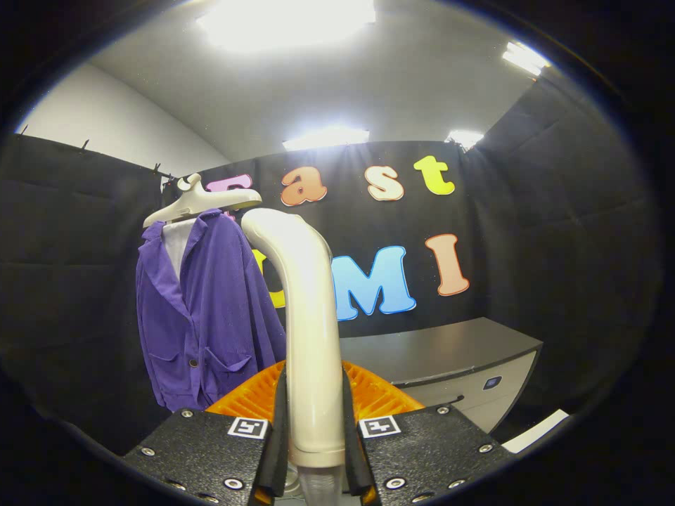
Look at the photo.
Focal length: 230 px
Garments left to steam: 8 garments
1. which of the spot at column 377, row 367 and the spot at column 401, row 153 does the camera see from farther away
the spot at column 401, row 153
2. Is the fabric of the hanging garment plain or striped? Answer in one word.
Plain
3. From this vantage point, how far off is the spot at column 178, row 295 (meters)?
0.407 metres
4. Tell me how far into the scene the purple jacket @ column 207, row 316 sits, measured from the camera. Give it in meters.
0.403 metres
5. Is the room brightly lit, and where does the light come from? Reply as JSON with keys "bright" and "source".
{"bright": true, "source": "ceiling lights"}
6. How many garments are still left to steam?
There are 8 garments left to steam.
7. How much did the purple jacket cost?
I can't tell the jacket's price from this photo.
